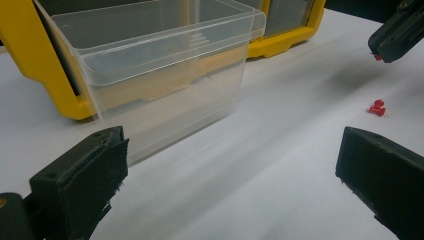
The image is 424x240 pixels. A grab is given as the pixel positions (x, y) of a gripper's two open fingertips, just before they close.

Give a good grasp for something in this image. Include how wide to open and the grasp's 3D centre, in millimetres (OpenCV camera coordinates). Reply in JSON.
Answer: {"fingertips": [[360, 102], [395, 118]], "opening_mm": 36, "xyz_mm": [184, -11, 240]}

